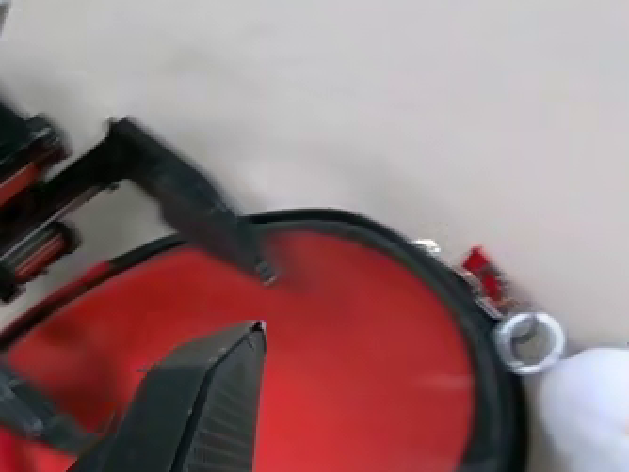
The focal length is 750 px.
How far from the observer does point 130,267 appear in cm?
29.4

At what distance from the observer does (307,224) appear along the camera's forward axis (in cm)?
29.5

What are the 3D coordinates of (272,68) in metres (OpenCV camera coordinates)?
(-0.021, -0.088, 0.400)

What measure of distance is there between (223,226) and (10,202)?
0.210 ft

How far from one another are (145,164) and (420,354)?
0.369ft

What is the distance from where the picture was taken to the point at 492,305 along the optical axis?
0.26 m

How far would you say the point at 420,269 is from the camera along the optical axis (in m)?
0.27

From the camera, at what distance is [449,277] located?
26.4cm

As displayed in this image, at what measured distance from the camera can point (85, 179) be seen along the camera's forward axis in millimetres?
256

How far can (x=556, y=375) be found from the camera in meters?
0.24

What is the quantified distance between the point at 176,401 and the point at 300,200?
0.25 metres

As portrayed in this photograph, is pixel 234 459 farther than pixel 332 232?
No

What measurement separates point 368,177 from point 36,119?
15.0cm

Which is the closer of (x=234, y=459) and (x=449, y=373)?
(x=234, y=459)

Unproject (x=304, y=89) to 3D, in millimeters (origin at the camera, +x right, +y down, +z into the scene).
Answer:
(-4, -74, 385)

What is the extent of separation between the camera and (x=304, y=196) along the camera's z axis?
0.33 meters
